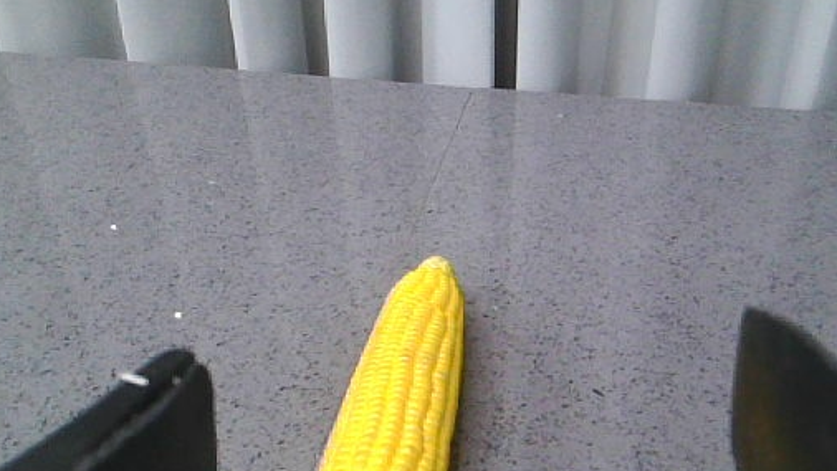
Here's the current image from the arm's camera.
- Quick check: fingertips to the corn at (x=386, y=461), along the approach axis, how far?
1) 4.0 cm 2) 15.3 cm 3) 7.9 cm
- 2
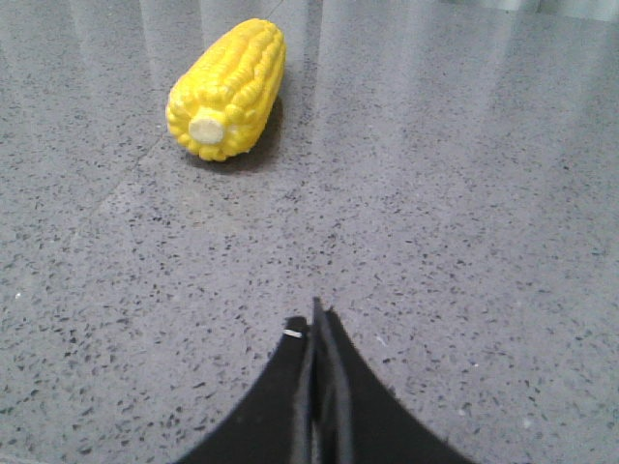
- Quick check: fingertips to the corn at (x=220, y=103), along the approach axis, how far?
1) 9.6 cm 2) 19.7 cm 3) 13.7 cm 4) 6.7 cm
- 3
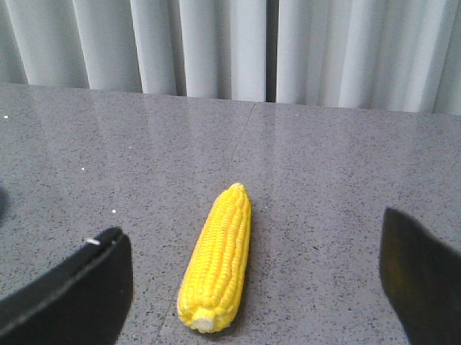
- Quick check: fingertips to the corn at (x=211, y=285), along the approach axis, how far?
1) 3.5 cm 2) 5.7 cm 3) 9.2 cm 4) 14.9 cm
- 4
